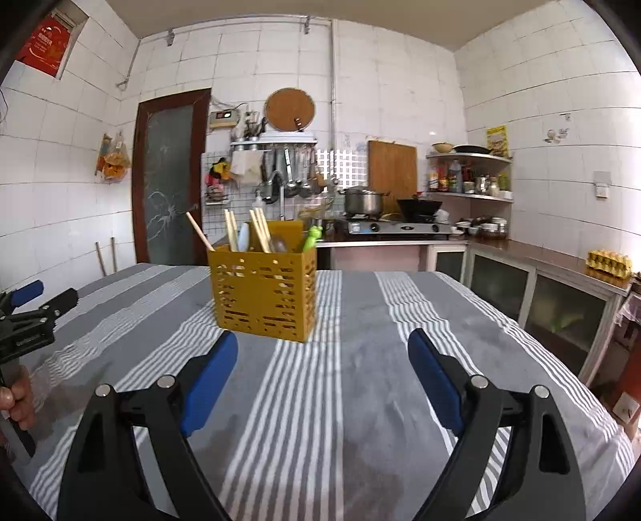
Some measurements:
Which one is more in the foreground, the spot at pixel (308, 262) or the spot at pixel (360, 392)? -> The spot at pixel (360, 392).
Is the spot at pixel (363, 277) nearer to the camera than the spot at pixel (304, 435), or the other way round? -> The spot at pixel (304, 435).
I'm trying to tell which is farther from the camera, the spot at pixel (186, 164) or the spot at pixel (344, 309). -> The spot at pixel (186, 164).
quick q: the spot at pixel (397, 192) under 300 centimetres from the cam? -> Yep.
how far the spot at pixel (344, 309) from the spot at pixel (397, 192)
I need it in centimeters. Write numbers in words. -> One hundred fifty-seven centimetres.
